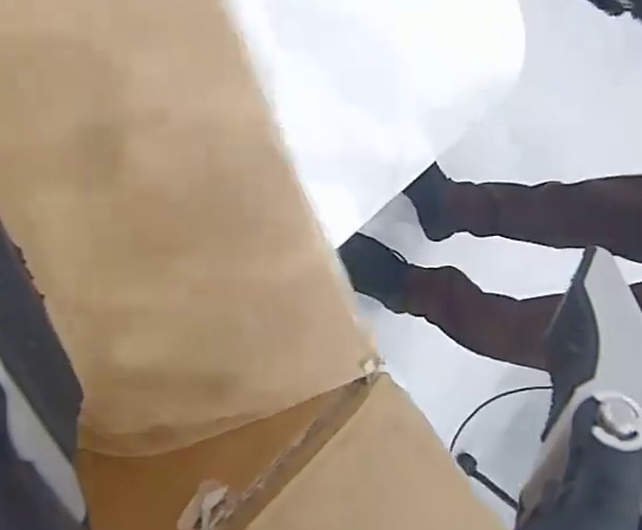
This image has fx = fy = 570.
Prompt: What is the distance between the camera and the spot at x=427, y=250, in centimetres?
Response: The depth is 135.8 cm.

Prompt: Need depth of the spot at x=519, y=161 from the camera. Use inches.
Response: I'd say 59.5 in.

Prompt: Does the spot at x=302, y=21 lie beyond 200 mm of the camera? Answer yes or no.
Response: Yes.

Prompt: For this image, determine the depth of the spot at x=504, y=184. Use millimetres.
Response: The depth is 1177 mm.

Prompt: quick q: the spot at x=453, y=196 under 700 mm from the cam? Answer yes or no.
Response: No.

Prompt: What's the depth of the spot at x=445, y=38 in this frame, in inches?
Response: 16.4 in from the camera.

